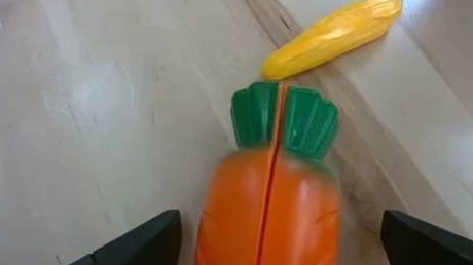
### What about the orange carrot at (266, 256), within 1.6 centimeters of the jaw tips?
No.

